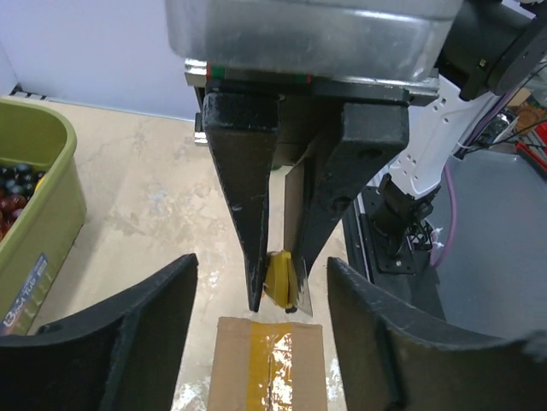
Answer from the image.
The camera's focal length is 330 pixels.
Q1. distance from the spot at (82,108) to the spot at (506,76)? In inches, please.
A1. 29.4in

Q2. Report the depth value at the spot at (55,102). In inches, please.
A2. 28.4in

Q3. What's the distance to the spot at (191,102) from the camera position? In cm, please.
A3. 76.1cm

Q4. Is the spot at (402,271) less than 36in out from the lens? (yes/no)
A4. Yes

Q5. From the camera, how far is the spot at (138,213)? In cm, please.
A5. 56.4cm

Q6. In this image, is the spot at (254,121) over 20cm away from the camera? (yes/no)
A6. No

